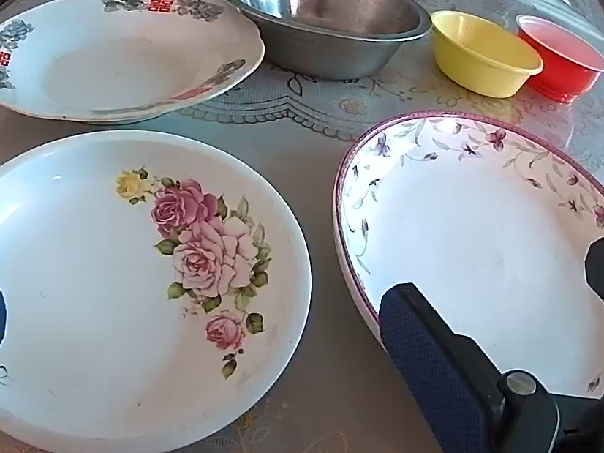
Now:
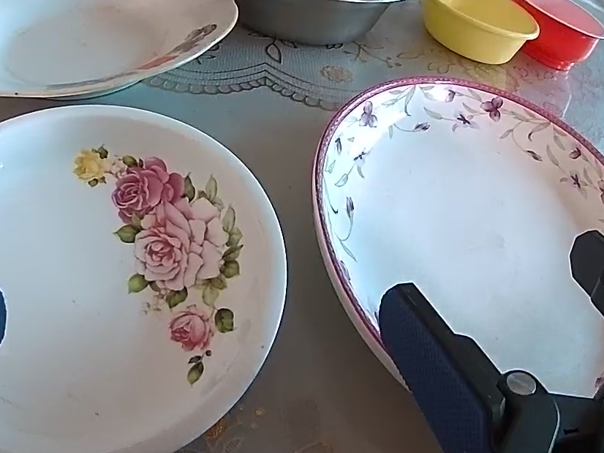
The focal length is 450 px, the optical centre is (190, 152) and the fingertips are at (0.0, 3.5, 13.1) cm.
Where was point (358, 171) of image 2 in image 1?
[372, 196]
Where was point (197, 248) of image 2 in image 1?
[230, 260]
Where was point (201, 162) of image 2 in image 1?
[233, 185]
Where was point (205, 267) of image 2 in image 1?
[236, 277]
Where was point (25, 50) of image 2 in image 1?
[64, 75]
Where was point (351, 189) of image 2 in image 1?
[366, 211]
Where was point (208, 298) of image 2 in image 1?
[239, 304]
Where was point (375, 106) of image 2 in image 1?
[388, 137]
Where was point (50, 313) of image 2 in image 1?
[94, 315]
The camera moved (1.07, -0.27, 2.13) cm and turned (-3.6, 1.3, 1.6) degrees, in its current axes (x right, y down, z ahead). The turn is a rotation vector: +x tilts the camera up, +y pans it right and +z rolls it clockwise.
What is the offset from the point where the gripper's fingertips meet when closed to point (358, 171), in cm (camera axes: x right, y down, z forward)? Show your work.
Same point in image 1: (372, 196)
Lens distortion: small
Corrected for the turn = (372, 196) rotated by (3.6, -1.3, -1.6) degrees = (360, 162)
Parallax in y = 162 - 171 = -9 px, too small to triangulate
Depth by eye ~ 19.8 cm
Right of the camera ~ 7.8 cm
Down from the camera ~ 0.9 cm
Offset = (right, down, depth) - fingertips = (7.8, 0.9, 19.8) - (0.0, 3.5, 13.1) = (7.8, -2.6, 6.7) cm
Between the fingers? no
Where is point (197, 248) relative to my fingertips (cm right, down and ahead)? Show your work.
Same point in image 1: (230, 260)
Lens distortion: small
Corrected for the turn = (230, 260) rotated by (3.6, -1.3, -1.6) degrees = (222, 229)
Parallax in x = 222 - 197 = 25 px
Pixels from centre = 222 - 190 = 32 px
Depth = (focal length * move right - pixels from centre * move ahead) / parallax = (450 * 1.07 - 32 * 2.13) / 25 = (481.5 - 68.16) / 25 = 413.34 / 25 = 16.5 cm
Right of the camera = (x - centre x) * depth / focal length = (197 - 190) * 16.5 / 450 = 0.3 cm
Down from the camera = (y - centre y) * depth / focal length = (248 - 152) * 16.5 / 450 = 3.5 cm
Offset = (right, down, depth) - fingertips = (0.3, 3.5, 16.5) - (0.0, 3.5, 13.1) = (0.3, 0.0, 3.4) cm
Between the fingers? no
